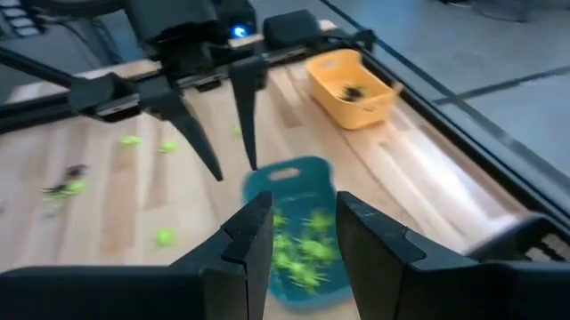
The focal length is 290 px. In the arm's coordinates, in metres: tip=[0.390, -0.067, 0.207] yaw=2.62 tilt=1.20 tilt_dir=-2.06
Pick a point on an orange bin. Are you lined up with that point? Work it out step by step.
Orange bin: at (375, 106)
Spot straight below the gripper: below the image
Gap right in the image: about 0.110 m
Gap up in the image: about 0.298 m
Image right, in the arm's axes = (cos(yaw), sin(yaw)) = (cos(2.62), sin(2.62)) = (-0.867, 0.498)
Image up, in the arm's axes = (-sin(yaw), cos(yaw)) = (-0.498, -0.867)
Move = gap right * image right + gap up * image up = 0.110 * (-0.867, 0.498) + 0.298 * (-0.498, -0.867) = (-0.244, -0.204) m
New position = tip + move = (0.390, -0.067) + (-0.244, -0.204) = (0.146, -0.271) m
Distance to move = sqrt((-0.244)^2 + (-0.204)^2) = 0.318 m
Lined up (within 0.02 m)? 0.318 >= 0.02, so no
